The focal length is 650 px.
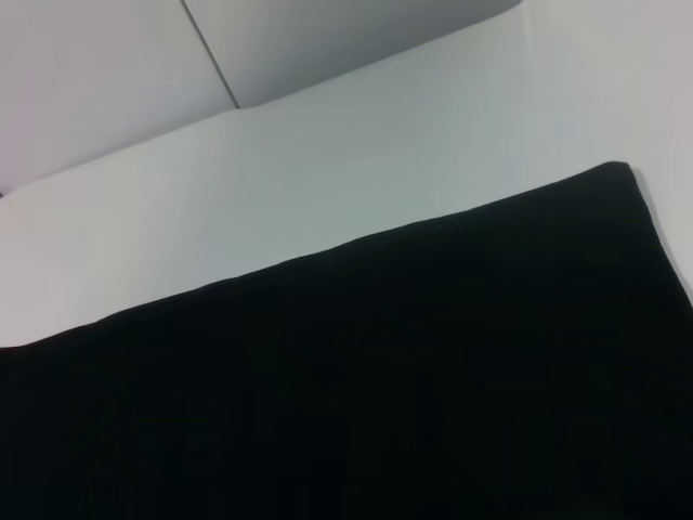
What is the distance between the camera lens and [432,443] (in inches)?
12.61

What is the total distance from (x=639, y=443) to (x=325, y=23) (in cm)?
67.1

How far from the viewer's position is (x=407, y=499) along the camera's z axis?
0.990 ft

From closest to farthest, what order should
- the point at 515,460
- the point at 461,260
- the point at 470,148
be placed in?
the point at 515,460 < the point at 461,260 < the point at 470,148

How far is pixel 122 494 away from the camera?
15.04 inches

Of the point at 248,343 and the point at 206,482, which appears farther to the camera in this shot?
the point at 248,343

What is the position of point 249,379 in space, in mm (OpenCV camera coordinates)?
(-65, 74, 417)

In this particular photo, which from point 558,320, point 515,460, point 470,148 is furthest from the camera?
point 470,148

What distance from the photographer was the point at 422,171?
0.541m

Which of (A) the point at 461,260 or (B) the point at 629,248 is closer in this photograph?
(B) the point at 629,248

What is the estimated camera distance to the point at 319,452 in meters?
0.346

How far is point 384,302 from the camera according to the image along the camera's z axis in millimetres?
421

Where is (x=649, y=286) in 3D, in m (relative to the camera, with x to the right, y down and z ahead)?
(0.154, 0.012, 0.343)

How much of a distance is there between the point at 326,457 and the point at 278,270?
0.195m

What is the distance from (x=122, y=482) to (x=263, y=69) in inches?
23.63

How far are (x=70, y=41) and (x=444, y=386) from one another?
734 mm

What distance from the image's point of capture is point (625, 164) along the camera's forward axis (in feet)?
1.417

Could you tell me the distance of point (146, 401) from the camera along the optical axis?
443 mm

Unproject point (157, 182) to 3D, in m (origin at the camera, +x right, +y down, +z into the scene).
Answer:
(-0.230, -0.094, 0.777)

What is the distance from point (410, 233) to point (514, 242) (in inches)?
3.26

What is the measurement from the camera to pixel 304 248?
521mm

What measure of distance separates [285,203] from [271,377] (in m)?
0.227

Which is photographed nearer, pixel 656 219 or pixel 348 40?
pixel 656 219
